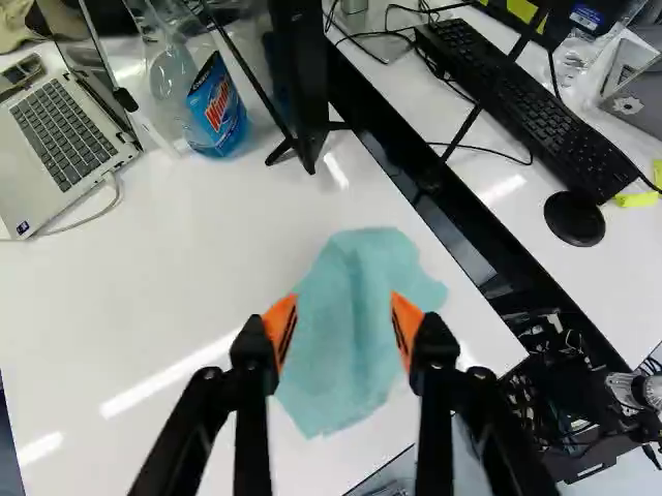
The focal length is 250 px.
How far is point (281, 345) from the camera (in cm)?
15.7
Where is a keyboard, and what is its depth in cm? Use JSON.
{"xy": [527, 109], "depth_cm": 38.8}
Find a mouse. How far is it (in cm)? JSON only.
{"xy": [573, 219], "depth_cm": 35.3}
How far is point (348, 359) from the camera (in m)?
0.291
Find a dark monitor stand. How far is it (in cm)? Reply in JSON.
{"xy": [300, 84], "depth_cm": 22.9}
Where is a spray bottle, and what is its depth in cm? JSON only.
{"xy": [215, 111], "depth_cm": 34.0}
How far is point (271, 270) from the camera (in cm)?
34.1
